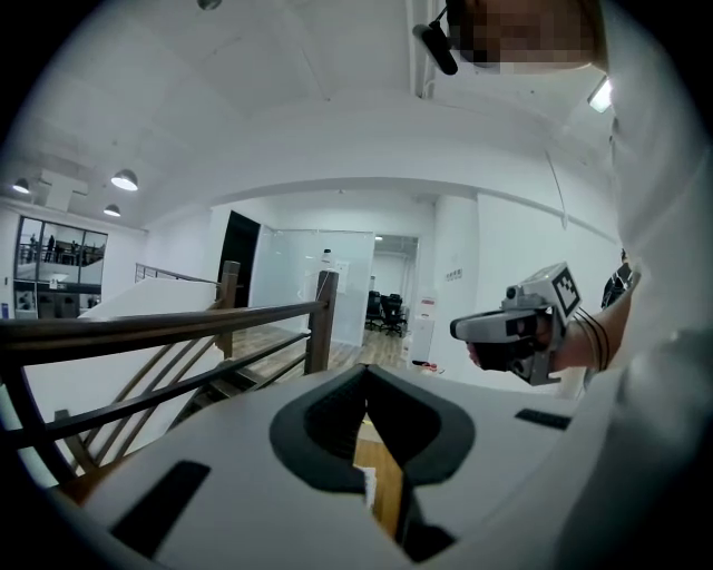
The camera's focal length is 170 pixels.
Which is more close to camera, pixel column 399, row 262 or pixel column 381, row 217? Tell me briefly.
The closer one is pixel column 381, row 217.
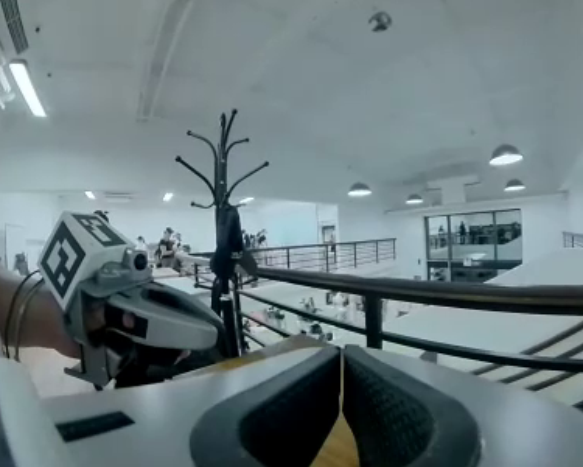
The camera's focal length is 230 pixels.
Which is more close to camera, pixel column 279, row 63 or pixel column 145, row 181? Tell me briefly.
The closer one is pixel column 279, row 63.
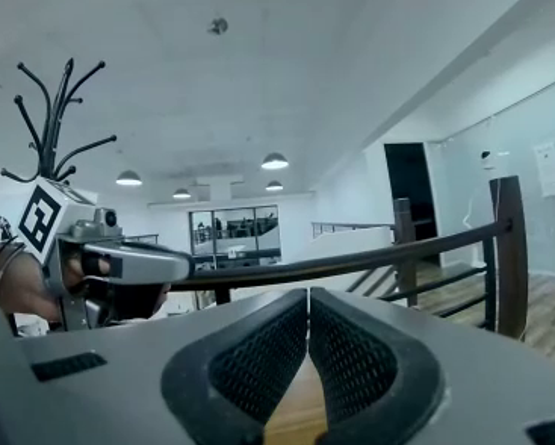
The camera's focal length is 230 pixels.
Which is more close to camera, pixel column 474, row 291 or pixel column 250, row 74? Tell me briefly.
The closer one is pixel column 474, row 291.
